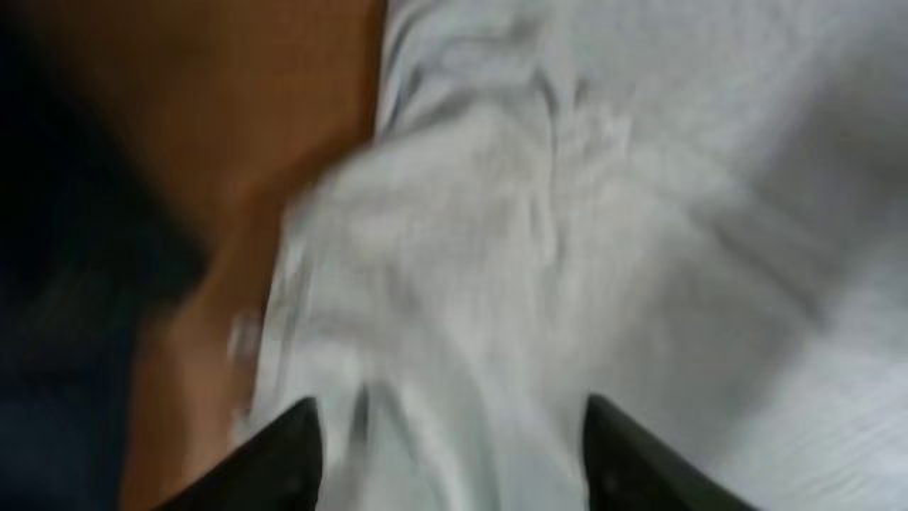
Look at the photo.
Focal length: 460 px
- the dark navy garment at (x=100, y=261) side-to-side offset from the gripper axis: left: 15.0cm
- the dark navy garment forward offset from fingertips along the approach axis: 10.1cm
